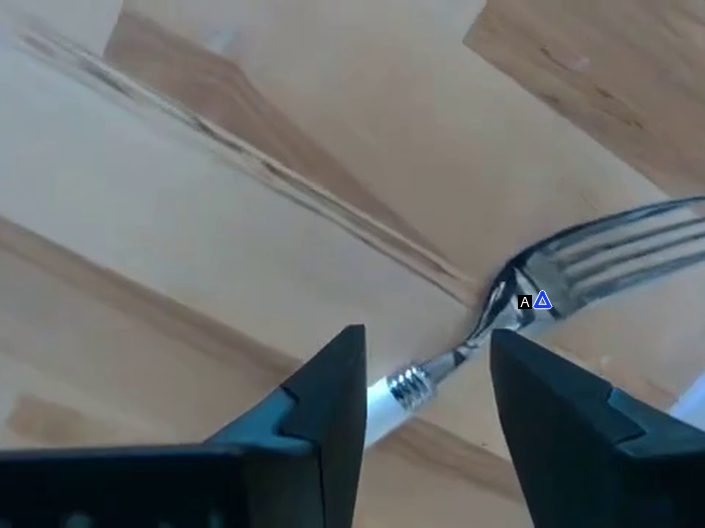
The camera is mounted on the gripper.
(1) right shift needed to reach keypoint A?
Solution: Yep
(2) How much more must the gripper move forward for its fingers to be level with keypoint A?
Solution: About 1.9 cm
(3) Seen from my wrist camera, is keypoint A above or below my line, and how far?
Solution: Up by 0.3 cm
